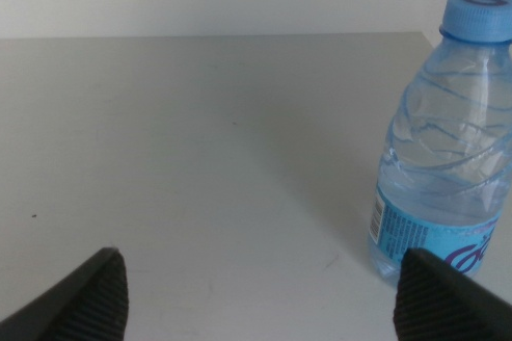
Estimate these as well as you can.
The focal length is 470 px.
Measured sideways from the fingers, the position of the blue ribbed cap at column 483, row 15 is 4 inches right.
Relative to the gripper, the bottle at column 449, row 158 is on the right.
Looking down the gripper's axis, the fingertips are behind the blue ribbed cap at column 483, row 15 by 4 inches.
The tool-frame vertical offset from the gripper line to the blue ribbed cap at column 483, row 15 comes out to 2 inches up.
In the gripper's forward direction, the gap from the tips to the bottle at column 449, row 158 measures 4 inches.
